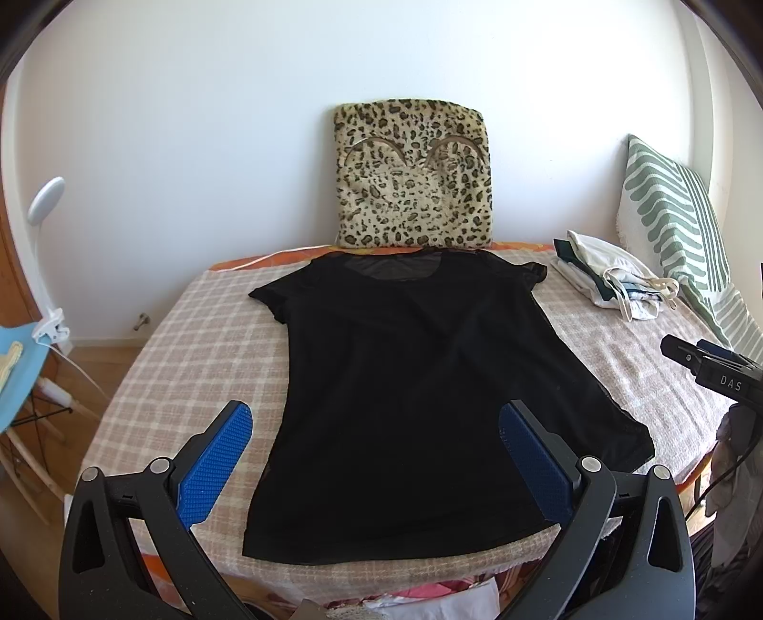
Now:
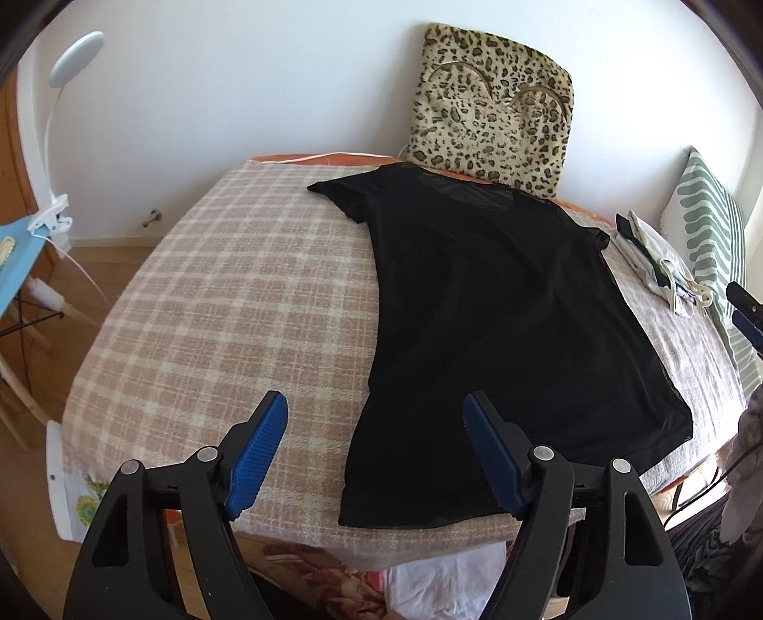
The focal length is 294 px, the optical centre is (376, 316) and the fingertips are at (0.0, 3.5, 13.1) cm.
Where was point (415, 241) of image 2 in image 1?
[325, 333]
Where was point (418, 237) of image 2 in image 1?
[328, 329]
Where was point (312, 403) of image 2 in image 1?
[234, 474]
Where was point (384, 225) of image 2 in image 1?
[298, 324]
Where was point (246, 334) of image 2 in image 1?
[195, 426]
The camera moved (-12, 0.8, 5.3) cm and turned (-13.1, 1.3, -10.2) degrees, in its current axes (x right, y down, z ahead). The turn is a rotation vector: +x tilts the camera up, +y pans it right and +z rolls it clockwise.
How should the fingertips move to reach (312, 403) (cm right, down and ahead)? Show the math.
In image 1: (234, 474)
Lens distortion: too large to triangulate
Estimated depth: about 20.6 cm
Right of the camera: about -4.7 cm
Down from the camera: about 6.4 cm
Offset = (right, down, depth) - fingertips = (-4.7, 6.4, 20.6) - (0.0, 3.5, 13.1) = (-4.7, 2.9, 7.5) cm
Would the fingertips close on that exact spot? no
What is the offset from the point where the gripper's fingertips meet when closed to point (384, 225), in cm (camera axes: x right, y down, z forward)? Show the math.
In image 1: (298, 324)
Lens distortion: small
Without the rotation = (298, 324) rotated by (13.1, -1.3, 10.2) degrees = (295, 241)
Parallax in x = 295 - 384 = -89 px
Pixels from centre = 295 - 376 = -81 px
Depth = (focal length * move right - pixels from centre * move ahead) / parallax = (294 * (-12) - (-81) * 5.3) / (-89) = (-3528 - (-429.3)) / (-89) = -3098.7 / (-89) = 34.8 cm
Right of the camera: about 1.0 cm
Down from the camera: about -11.1 cm
Offset = (right, down, depth) - fingertips = (1.0, -11.1, 34.8) - (0.0, 3.5, 13.1) = (1.0, -14.6, 21.7) cm
Would the fingertips close on that exact spot? no
